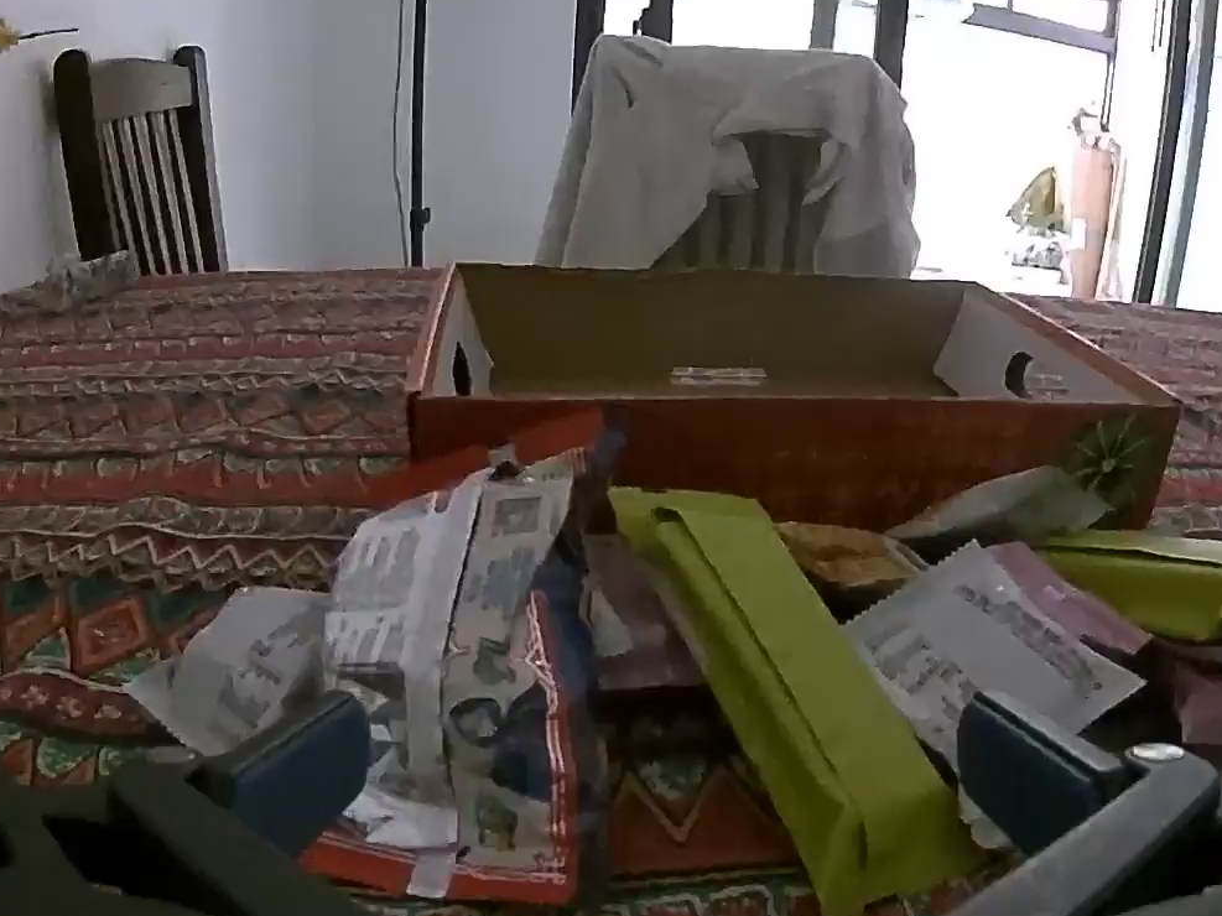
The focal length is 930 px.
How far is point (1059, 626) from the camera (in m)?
0.25
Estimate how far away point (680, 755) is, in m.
0.27
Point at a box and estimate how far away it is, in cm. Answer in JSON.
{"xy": [797, 441], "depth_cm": 34.5}
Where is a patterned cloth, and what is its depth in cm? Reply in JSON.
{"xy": [55, 540], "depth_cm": 33.9}
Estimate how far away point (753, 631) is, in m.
0.25
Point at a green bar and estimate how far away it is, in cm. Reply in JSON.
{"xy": [785, 688], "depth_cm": 23.9}
